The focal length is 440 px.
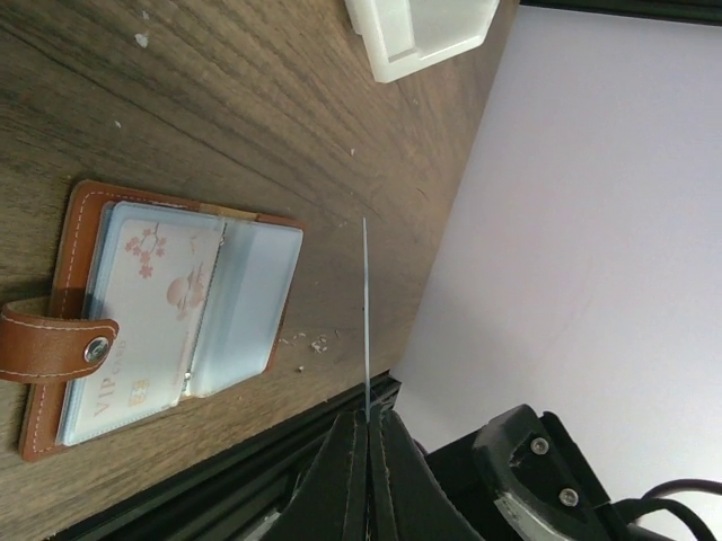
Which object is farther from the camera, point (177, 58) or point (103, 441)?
point (103, 441)

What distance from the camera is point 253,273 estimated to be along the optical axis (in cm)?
23.8

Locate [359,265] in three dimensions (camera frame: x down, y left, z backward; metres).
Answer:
(-0.009, 0.006, -0.424)

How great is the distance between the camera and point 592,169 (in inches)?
28.63

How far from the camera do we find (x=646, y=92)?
71.3 cm

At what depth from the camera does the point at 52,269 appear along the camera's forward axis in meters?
0.148

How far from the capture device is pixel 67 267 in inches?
5.81

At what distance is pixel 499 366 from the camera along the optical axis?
0.748 metres

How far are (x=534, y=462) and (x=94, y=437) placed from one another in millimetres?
187

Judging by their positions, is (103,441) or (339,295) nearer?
(103,441)

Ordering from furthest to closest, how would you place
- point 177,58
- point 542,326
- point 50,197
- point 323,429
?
point 542,326
point 323,429
point 177,58
point 50,197

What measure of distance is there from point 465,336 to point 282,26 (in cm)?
63.5

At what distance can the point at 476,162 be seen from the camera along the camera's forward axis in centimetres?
78.5

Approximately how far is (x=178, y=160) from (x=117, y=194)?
35 millimetres

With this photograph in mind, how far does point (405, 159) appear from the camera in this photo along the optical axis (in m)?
0.450

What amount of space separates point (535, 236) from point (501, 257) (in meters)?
0.066

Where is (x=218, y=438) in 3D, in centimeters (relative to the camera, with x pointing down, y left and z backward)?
(10.6, 9.5, -28.2)

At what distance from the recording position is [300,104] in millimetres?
252

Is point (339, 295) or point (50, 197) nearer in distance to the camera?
point (50, 197)

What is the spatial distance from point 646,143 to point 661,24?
0.201 meters

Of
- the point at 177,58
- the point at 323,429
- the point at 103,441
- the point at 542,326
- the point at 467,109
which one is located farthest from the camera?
the point at 542,326

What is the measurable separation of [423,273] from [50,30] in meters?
0.602

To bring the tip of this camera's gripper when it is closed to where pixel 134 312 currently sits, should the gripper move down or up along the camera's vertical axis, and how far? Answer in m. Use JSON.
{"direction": "up", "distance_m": 0.020}

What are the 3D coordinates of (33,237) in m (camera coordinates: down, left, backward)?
(-0.012, 0.106, -0.139)

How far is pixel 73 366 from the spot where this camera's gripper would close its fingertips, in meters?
0.110

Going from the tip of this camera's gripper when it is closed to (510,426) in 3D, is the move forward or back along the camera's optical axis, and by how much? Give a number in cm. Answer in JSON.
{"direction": "forward", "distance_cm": 7.8}

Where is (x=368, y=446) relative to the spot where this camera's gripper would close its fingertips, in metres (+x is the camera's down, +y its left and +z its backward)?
(-0.004, 0.000, 0.018)
